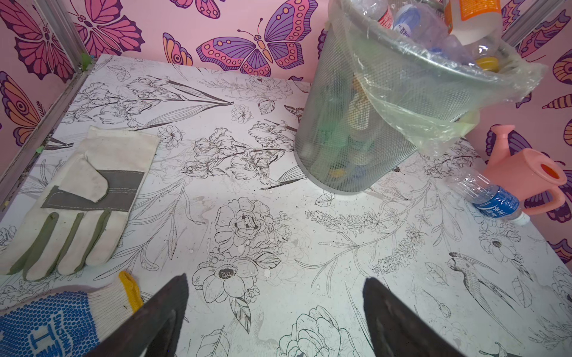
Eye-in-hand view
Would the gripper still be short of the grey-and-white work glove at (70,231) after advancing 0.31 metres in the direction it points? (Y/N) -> N
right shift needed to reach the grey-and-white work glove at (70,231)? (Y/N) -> N
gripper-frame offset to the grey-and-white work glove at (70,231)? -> left 0.305 metres, down 0.115 metres, forward 0.167 metres
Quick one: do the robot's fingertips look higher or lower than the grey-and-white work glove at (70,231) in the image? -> lower
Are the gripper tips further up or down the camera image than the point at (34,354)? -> up
